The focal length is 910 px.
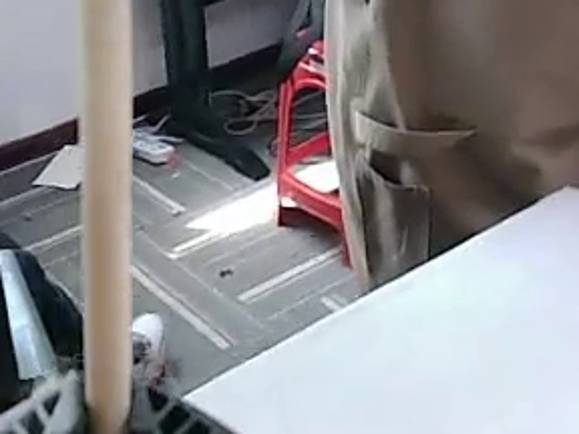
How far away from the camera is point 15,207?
77.41 inches

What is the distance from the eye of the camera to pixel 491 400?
51.9 centimetres

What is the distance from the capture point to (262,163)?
6.862 ft

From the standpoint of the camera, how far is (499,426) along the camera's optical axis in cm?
50.5

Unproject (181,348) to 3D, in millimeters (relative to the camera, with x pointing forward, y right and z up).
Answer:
(1630, -190, -236)

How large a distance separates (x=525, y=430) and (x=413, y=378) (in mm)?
62

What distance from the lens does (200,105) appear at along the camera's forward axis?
2.284 m

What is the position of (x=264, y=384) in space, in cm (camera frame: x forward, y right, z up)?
(51.8, -1.4, -9.4)

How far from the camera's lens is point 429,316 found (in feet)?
1.860

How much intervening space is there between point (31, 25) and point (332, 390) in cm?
185.8

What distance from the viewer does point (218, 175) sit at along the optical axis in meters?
2.061

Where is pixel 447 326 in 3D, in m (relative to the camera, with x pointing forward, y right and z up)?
(0.562, 0.091, -0.064)

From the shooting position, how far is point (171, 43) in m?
2.243

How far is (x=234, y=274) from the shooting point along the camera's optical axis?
1.797 meters
